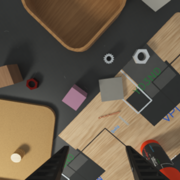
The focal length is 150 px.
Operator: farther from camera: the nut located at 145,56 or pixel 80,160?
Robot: pixel 80,160
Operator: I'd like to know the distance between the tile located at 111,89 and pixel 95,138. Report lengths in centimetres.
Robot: 14.7 centimetres
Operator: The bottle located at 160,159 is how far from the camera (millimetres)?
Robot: 329 millimetres
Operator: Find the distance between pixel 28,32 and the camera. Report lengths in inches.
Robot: 14.3 inches
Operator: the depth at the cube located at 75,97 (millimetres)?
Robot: 349 millimetres
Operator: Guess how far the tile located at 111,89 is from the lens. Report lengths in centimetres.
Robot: 37.3 centimetres
